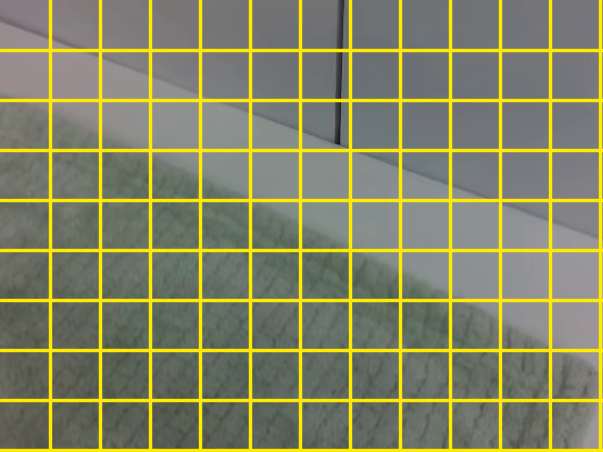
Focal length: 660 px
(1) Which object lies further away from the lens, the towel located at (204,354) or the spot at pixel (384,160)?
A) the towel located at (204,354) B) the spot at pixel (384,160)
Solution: B
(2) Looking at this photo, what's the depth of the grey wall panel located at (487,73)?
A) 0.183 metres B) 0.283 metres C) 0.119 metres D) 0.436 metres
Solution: B
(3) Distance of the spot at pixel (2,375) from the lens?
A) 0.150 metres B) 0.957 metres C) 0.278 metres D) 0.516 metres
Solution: C
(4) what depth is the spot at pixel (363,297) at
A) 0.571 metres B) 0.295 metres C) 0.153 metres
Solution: B
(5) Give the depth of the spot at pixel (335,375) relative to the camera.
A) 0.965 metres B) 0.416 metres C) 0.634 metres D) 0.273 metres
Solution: D
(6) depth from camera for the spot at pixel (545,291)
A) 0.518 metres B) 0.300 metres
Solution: B
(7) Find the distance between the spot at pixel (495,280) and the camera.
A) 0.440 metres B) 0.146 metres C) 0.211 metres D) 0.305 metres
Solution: D
